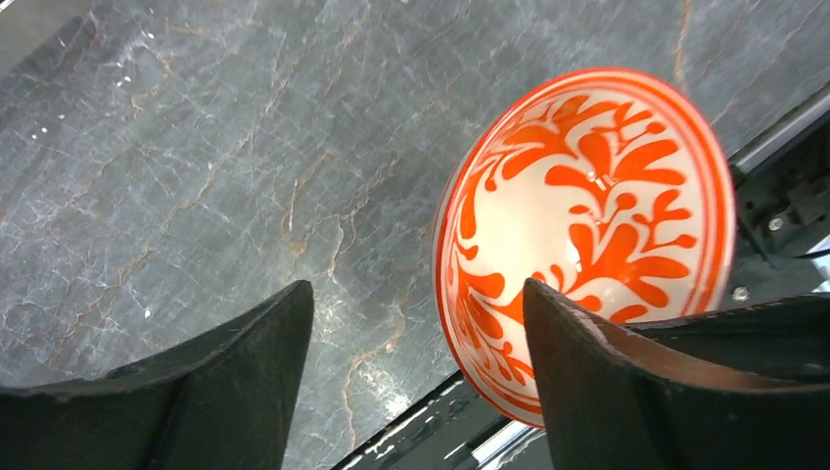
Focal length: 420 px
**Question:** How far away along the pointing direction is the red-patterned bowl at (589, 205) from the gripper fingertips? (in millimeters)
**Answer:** 39 millimeters

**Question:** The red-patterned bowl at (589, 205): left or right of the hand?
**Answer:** right

